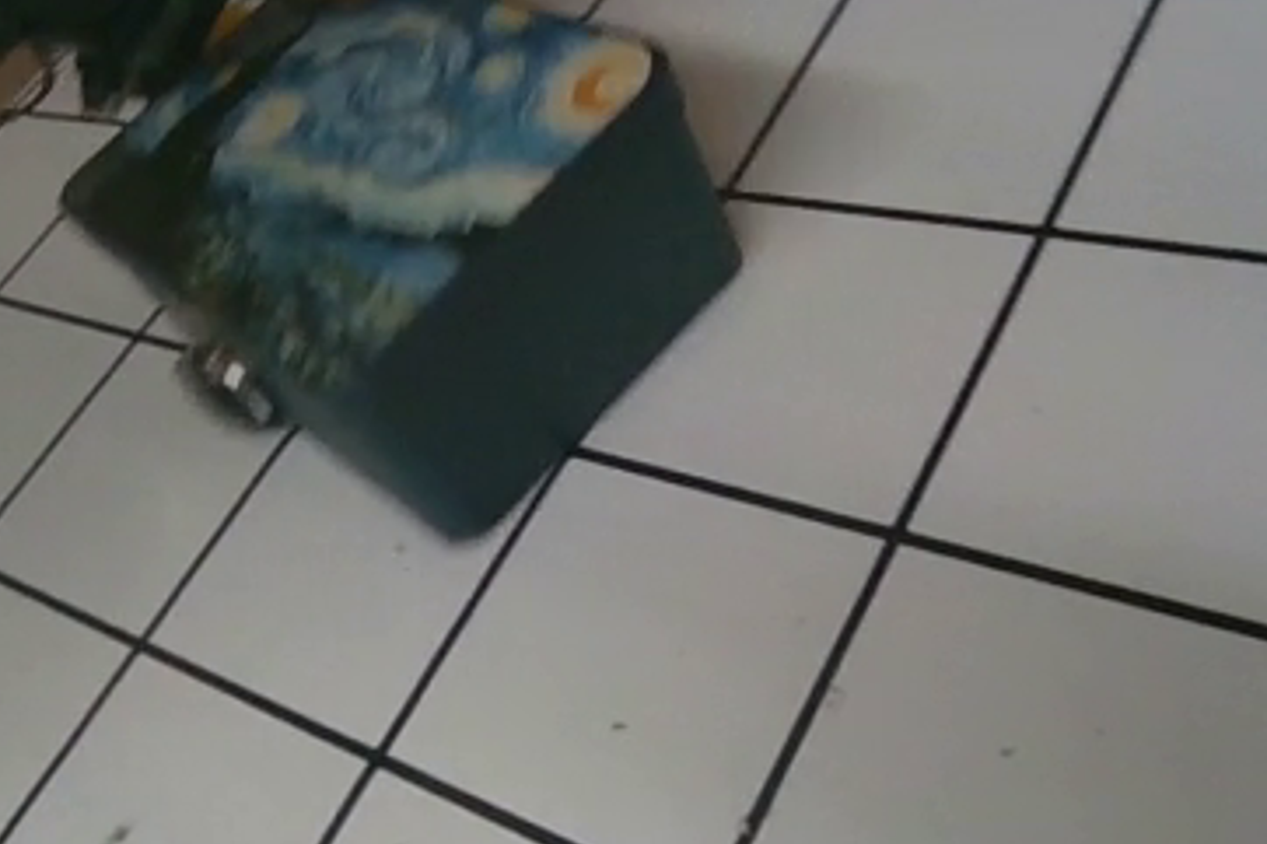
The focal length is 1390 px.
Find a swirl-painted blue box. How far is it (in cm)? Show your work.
Location: (439, 211)
Opposite edges: (263, 376), (590, 26)
Apparent size = sqrt((590 - 263)^2 + (376 - 26)^2) = 479 px
Physical size: about 12.7 cm
Distance = focal length * physical size / apparent size = 1390 * 12.7 / 479 = 36.9 cm
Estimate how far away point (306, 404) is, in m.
0.34
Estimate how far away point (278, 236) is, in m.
0.37
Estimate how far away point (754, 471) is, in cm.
35.9
